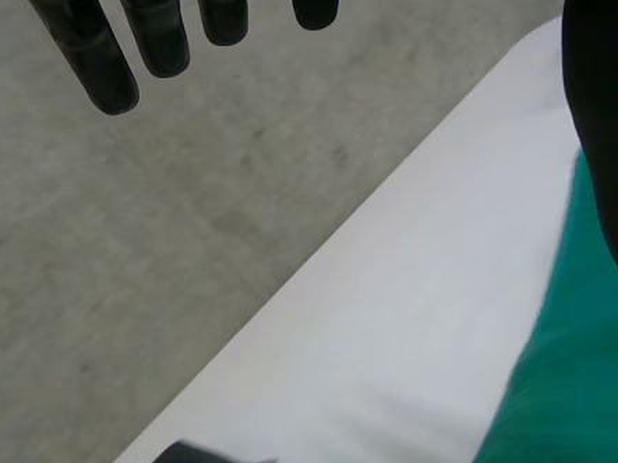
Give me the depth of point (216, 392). The estimated depth of point (216, 392) from the camera is 58.5 cm.
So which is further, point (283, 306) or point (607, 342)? Of point (283, 306) and point (607, 342), the one farther from the camera is point (283, 306).
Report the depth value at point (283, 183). The image puts point (283, 183) at a depth of 73.5 cm.
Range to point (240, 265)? The camera is separated from point (240, 265) by 70.7 cm.
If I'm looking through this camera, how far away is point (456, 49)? In camera coordinates, point (456, 49) has a depth of 86.7 cm.
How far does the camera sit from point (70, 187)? The camera is separated from point (70, 187) by 62.5 cm.
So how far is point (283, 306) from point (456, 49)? The distance from point (283, 306) to point (456, 49) is 51.0 cm.
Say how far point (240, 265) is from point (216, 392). From point (240, 265) to point (216, 392) it is 17.7 cm.
